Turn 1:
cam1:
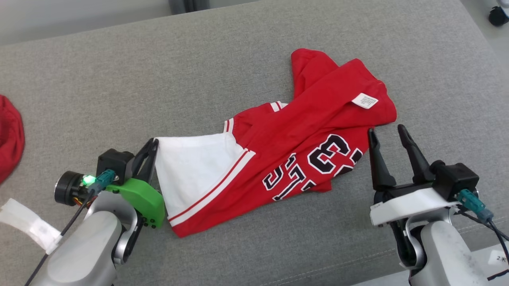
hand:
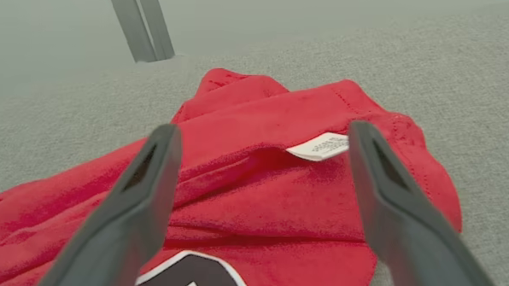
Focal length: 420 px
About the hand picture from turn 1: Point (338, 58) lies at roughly 37.4 cm from the camera.
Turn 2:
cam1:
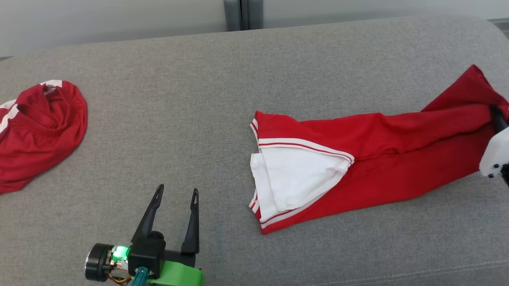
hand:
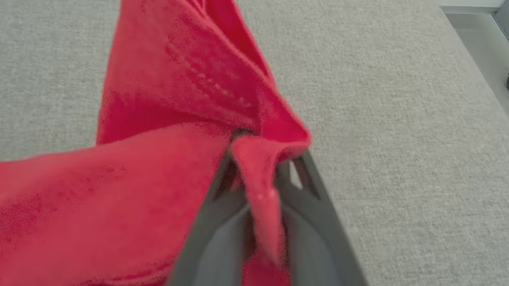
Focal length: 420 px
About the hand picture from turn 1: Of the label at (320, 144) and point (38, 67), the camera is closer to the label at (320, 144).
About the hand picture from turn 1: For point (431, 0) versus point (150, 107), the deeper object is point (431, 0).
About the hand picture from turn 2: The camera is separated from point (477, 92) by 31.4 cm.
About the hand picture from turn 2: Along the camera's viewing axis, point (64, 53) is 25.8 cm out.
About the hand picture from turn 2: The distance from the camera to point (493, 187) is 26.3 cm.
